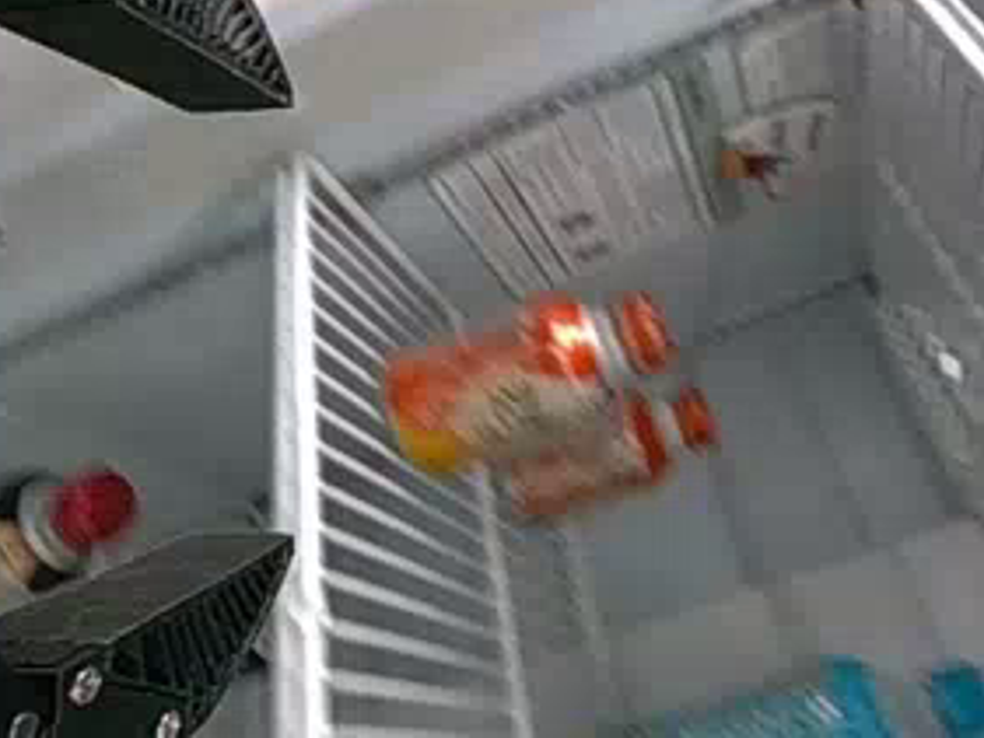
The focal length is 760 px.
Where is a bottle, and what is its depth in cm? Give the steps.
Location: (495, 393)
Edges: (398, 431), (664, 322)
Apparent size = √((664 − 398)² + (431 − 322)²) = 287 px
Real size ≈ 12.9 cm
Depth = focal length × real size / apparent size = 760 × 12.9 / 287 = 34.2 cm
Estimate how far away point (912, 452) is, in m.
0.54
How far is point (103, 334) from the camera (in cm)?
45.6
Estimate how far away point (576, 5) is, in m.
0.35
